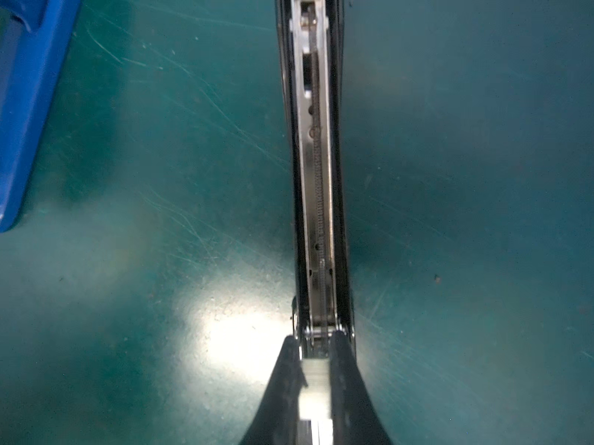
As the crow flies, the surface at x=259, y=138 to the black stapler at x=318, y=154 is 0.038 metres.
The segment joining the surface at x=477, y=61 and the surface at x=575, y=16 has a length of 0.049 metres.
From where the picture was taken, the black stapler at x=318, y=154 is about 0.103 metres away.
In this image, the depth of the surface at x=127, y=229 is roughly 0.138 metres.
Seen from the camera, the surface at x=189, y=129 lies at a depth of 0.128 metres.
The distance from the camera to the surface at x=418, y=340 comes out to 0.135 metres.
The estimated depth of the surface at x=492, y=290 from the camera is 0.128 metres.
